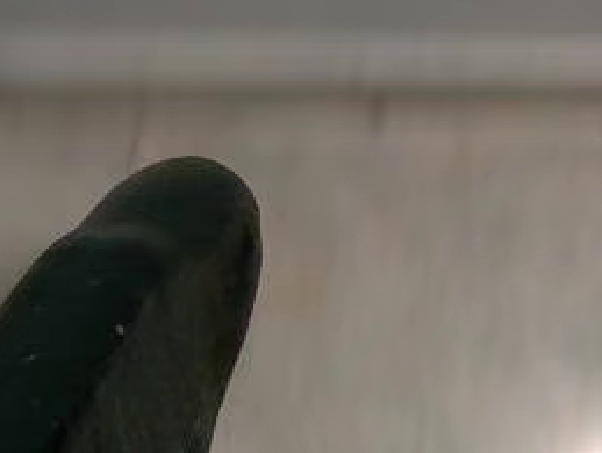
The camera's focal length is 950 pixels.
**Checking: how far is the point at 317,231 from my camera right now?**
Approximately 675 mm

**depth of the point at 326,300**
Approximately 668 mm

**What distance separates the point at 31,303 from the point at 419,342?**
Approximately 599 mm

